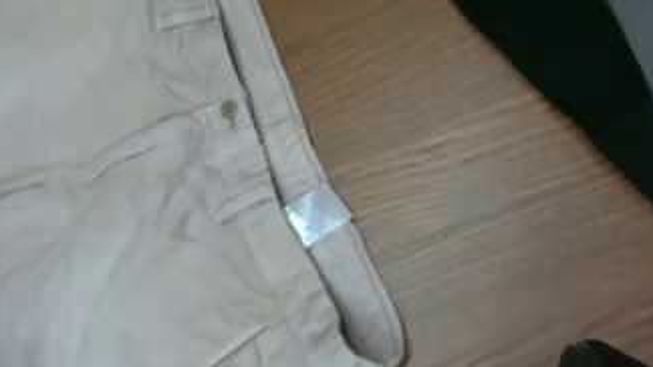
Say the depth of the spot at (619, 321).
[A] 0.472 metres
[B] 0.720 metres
[A]
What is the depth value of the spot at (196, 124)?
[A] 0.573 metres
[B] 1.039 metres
[A]
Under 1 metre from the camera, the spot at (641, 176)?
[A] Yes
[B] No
[A]
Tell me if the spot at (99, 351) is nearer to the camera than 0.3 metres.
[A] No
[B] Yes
[A]
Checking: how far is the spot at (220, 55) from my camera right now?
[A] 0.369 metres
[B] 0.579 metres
[B]
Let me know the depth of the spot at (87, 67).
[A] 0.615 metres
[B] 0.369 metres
[A]
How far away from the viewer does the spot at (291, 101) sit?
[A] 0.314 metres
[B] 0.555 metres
[B]
